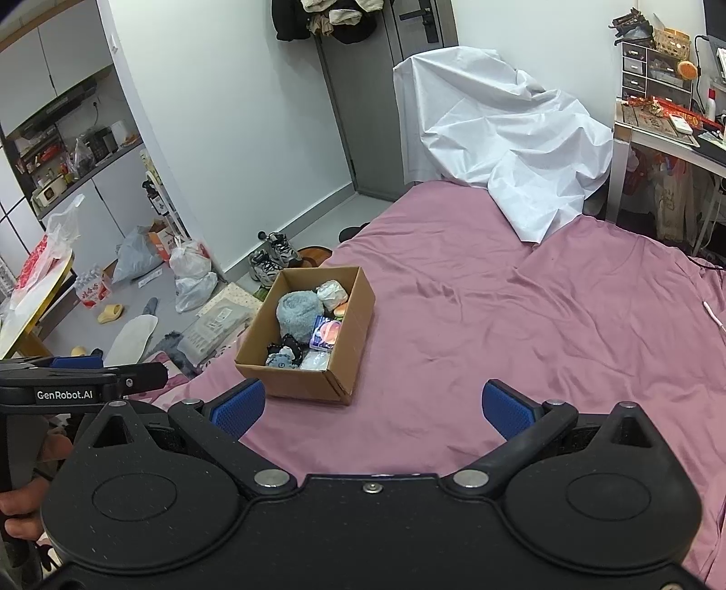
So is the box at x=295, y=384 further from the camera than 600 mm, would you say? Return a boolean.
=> false
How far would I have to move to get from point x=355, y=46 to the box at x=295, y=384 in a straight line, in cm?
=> Approximately 149.6 cm.
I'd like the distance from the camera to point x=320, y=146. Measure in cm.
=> Somewhere near 163.8 cm.
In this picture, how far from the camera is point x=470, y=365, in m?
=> It's about 0.459 m away.
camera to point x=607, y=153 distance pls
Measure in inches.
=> Depth: 23.9 in.
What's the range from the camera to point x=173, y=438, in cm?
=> 7.3 cm.
